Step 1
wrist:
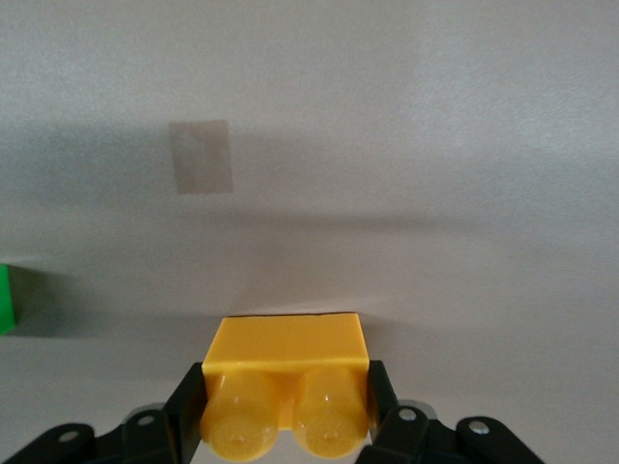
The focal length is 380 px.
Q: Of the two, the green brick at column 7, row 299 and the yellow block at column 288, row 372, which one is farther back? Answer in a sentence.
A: Given the green brick at column 7, row 299 and the yellow block at column 288, row 372, the farther one from the lens is the green brick.
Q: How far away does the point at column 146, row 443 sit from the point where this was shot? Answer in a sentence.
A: The image puts the point at column 146, row 443 at a depth of 3.9 inches.
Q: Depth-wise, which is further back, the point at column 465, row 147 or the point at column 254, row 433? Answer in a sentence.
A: Between the point at column 465, row 147 and the point at column 254, row 433, the object deeper in the scene is the point at column 465, row 147.
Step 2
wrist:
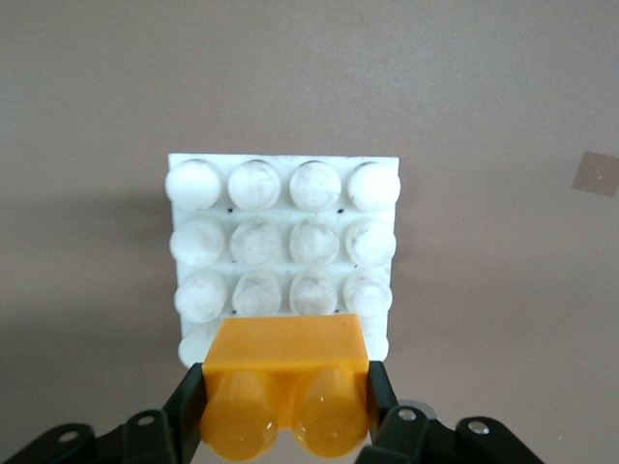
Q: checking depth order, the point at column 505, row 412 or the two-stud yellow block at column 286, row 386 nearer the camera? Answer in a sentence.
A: Comparing the point at column 505, row 412 and the two-stud yellow block at column 286, row 386, the smaller distance from the camera belongs to the two-stud yellow block at column 286, row 386.
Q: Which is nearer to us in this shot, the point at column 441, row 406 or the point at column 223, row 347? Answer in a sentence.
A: Looking at the point at column 441, row 406 and the point at column 223, row 347, what sits nearer the lens is the point at column 223, row 347.
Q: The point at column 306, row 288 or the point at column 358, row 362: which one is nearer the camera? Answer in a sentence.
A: Looking at the point at column 306, row 288 and the point at column 358, row 362, what sits nearer the lens is the point at column 358, row 362.
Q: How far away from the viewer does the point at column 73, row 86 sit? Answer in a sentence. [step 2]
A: The distance between the lens and the point at column 73, row 86 is 7.8 inches.
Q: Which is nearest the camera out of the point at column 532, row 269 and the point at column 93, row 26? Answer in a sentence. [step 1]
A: Between the point at column 93, row 26 and the point at column 532, row 269, the nearer to the camera turns out to be the point at column 93, row 26.
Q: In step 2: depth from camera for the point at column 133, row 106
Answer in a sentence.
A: The camera sees the point at column 133, row 106 at a depth of 8.0 inches.
